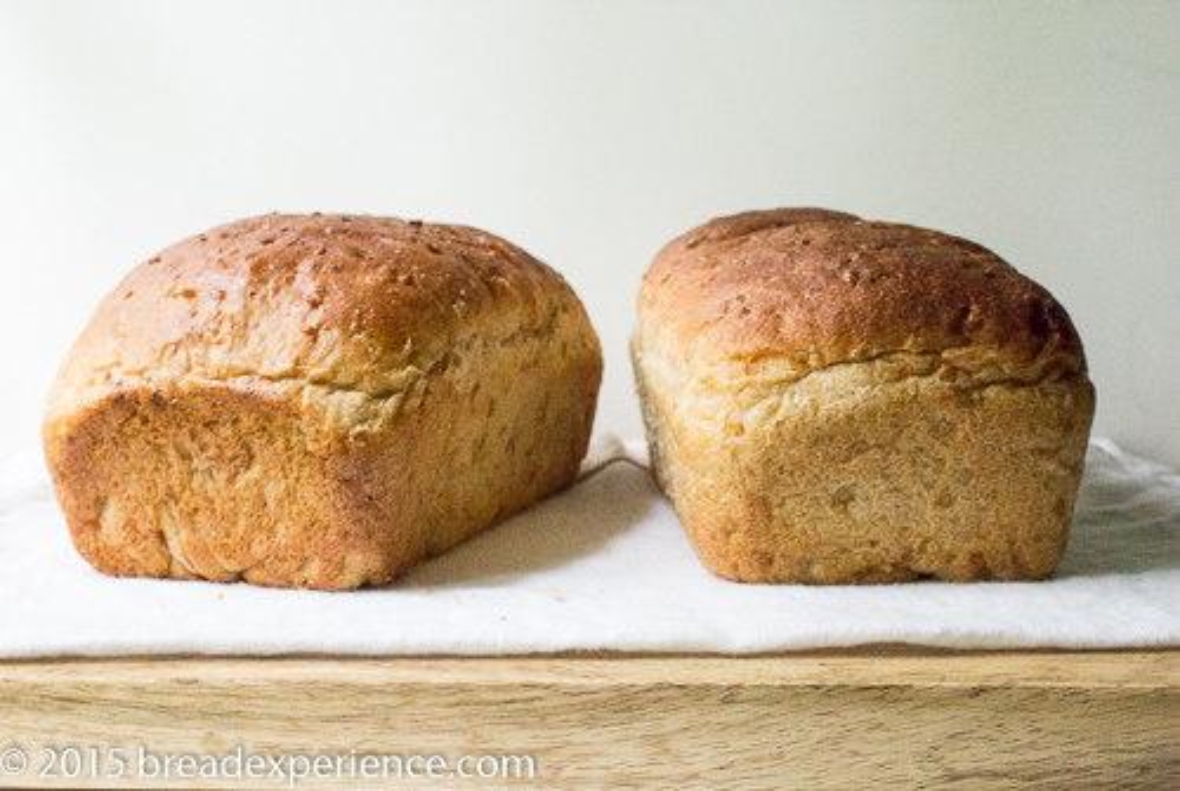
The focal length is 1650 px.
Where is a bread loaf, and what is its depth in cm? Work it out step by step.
Position in the image: (319, 400)
Opposite edges: (46, 452), (598, 348)
Apparent size = √((598 - 46)² + (452 - 348)²) = 562 px
Physical size ≈ 15.5 cm
Depth = focal length × physical size / apparent size = 1650 × 15.5 / 562 = 45.5 cm
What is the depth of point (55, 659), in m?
0.419
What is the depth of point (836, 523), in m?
0.451
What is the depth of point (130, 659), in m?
0.419
